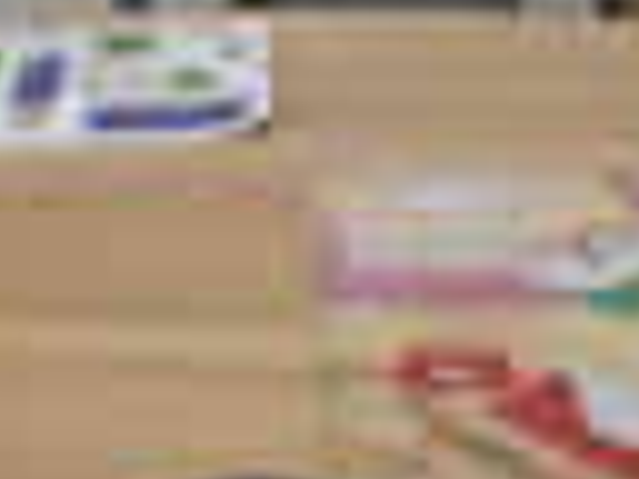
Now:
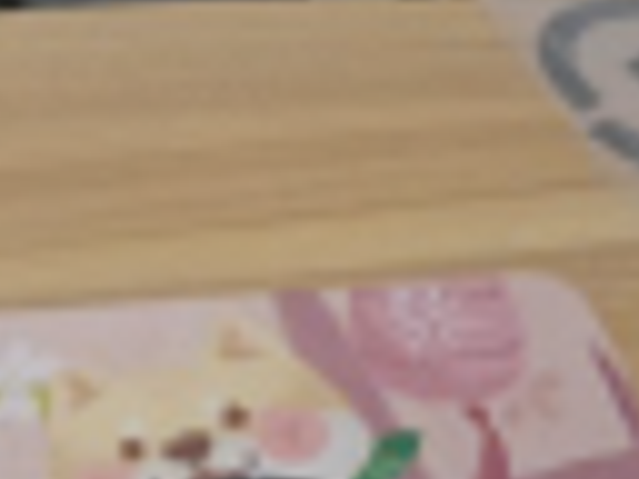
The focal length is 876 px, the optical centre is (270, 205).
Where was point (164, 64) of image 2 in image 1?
[498, 52]
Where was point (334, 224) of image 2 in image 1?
[625, 144]
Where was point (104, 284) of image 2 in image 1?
[505, 164]
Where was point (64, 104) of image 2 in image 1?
[444, 70]
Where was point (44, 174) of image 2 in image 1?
[448, 107]
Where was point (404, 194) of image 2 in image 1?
out of view
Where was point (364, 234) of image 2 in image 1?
out of view
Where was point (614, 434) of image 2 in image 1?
out of view
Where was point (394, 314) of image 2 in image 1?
out of view
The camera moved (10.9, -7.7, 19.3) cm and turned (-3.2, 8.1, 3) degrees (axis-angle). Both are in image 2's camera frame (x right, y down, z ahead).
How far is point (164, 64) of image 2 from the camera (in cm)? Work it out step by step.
Same point in image 1: (498, 52)
Lens distortion: too large to triangulate
Estimated depth ≈ 37.1 cm
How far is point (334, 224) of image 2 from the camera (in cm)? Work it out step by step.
Same point in image 1: (625, 144)
Lens distortion: too large to triangulate
Estimated depth ≈ 29.8 cm
